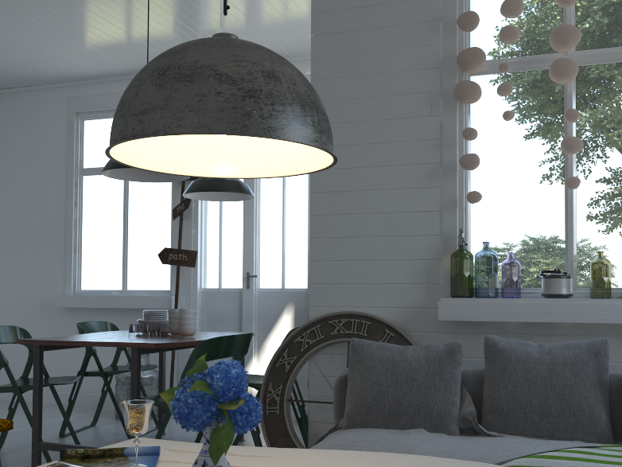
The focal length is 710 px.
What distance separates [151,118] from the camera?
5.36 feet

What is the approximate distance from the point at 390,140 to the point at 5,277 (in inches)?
228

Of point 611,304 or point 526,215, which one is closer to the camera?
point 611,304

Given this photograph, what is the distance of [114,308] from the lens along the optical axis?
7827 mm

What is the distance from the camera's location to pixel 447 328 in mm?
4233

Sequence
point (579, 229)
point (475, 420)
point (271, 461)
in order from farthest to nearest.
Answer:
point (579, 229), point (475, 420), point (271, 461)

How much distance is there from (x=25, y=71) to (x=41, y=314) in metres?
2.72

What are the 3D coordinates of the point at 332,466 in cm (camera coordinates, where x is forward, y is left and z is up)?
(210, -6, -71)

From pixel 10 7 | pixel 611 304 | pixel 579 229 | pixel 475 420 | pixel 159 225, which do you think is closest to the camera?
pixel 475 420

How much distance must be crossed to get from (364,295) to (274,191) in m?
3.12

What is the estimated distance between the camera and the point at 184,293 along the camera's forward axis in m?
7.52

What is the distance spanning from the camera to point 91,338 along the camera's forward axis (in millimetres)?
5062

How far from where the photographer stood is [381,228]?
14.5 feet

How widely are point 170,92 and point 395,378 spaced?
243cm

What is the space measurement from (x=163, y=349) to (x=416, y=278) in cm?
180

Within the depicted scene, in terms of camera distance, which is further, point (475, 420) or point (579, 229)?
point (579, 229)

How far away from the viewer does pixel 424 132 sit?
14.4 feet

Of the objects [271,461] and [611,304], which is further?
[611,304]

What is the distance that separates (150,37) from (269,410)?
4.03 metres

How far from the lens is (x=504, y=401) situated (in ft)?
11.5

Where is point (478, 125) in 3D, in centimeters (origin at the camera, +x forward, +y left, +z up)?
(435, -103, 66)

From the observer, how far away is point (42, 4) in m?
6.10

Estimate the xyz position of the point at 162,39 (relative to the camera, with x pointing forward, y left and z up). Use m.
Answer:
(6.88, 1.41, 1.85)
